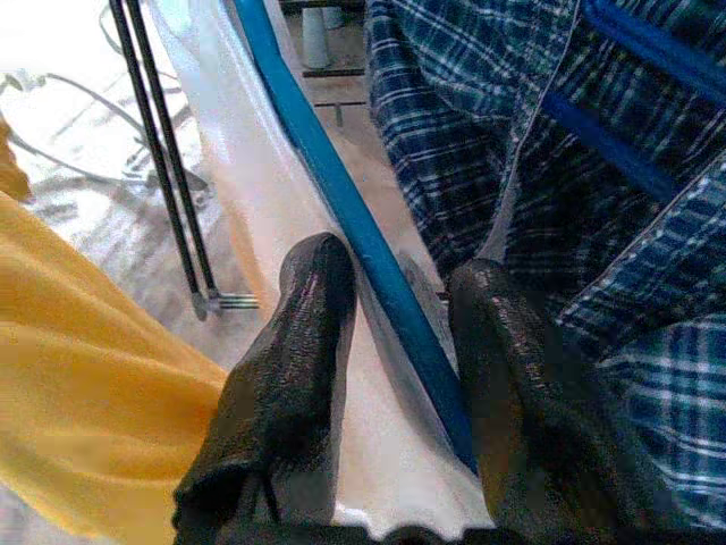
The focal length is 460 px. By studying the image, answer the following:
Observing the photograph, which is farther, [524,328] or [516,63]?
[516,63]

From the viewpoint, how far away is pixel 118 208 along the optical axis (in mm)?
1028

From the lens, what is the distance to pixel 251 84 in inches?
4.81

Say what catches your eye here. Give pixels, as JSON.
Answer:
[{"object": "blue hanger", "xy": [352, 232]}]

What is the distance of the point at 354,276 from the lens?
0.09 meters

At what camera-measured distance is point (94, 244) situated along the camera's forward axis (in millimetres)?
973

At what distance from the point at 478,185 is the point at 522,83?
112 millimetres

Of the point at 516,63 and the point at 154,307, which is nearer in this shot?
the point at 516,63

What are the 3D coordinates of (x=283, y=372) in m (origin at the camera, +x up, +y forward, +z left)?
(-0.014, 0.061, 0.010)

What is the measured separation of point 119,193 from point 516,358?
115.7 centimetres

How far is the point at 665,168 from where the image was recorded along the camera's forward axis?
0.23 metres

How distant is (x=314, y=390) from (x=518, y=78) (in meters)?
0.24

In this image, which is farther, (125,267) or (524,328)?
(125,267)

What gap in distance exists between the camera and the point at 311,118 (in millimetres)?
109

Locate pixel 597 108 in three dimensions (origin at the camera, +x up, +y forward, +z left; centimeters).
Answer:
(8.2, 23.5, -12.1)

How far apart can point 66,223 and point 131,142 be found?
0.26m

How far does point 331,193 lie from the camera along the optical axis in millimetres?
101

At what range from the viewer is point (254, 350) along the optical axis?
0.07 meters
